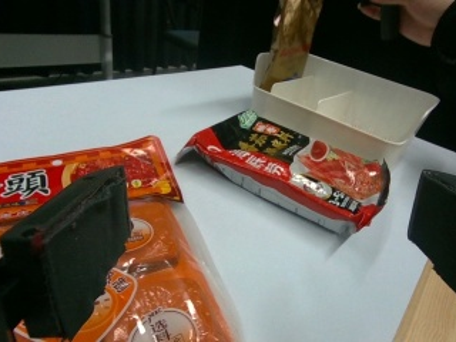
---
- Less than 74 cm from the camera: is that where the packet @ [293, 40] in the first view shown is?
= Yes
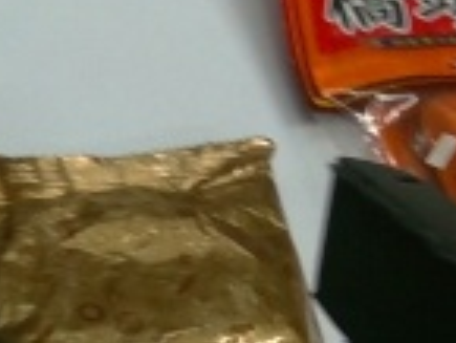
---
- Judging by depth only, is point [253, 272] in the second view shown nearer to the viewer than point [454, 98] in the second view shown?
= Yes
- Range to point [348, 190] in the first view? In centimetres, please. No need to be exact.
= 30
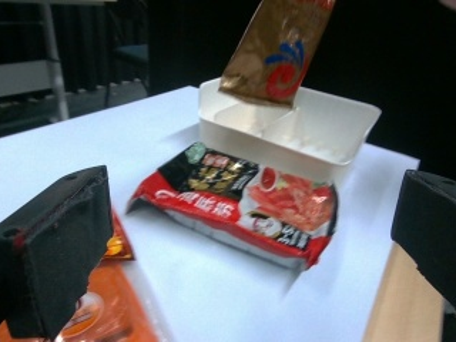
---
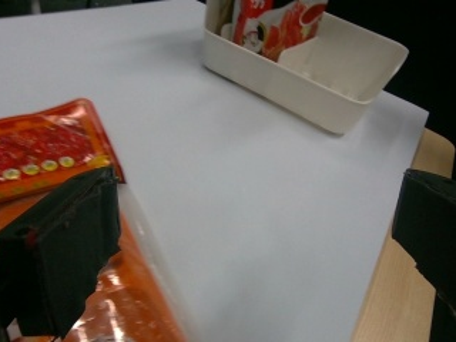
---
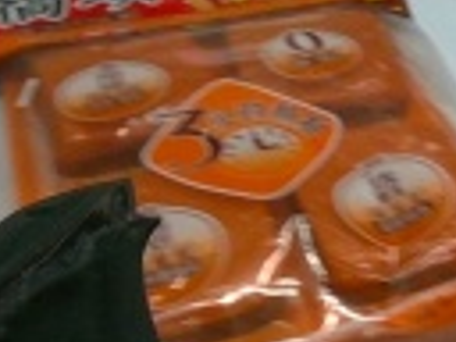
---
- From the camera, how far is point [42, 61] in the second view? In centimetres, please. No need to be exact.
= 23
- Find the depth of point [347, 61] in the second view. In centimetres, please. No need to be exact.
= 24
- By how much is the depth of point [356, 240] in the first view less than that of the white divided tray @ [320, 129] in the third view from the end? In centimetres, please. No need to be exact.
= 21
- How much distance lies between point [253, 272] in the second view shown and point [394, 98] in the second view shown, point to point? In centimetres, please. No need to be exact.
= 9
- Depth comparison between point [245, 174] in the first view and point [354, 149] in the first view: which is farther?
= point [354, 149] in the first view
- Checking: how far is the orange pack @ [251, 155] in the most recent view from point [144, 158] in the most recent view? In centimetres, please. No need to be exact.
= 3
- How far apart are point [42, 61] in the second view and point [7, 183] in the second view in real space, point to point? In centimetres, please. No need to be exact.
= 7
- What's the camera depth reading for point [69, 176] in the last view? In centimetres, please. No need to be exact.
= 25
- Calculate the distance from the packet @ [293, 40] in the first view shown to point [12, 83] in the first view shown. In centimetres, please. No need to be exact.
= 202
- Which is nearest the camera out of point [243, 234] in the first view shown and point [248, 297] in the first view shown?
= point [248, 297] in the first view shown
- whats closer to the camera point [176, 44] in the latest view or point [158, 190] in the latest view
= point [158, 190] in the latest view
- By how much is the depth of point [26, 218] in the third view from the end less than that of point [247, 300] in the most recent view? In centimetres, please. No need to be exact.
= 14
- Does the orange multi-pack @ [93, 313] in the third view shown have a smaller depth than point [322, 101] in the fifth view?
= Yes
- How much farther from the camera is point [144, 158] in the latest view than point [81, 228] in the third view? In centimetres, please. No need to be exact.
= 17
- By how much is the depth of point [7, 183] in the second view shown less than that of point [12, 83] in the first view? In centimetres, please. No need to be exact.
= 171
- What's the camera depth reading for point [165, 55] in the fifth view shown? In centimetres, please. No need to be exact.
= 29
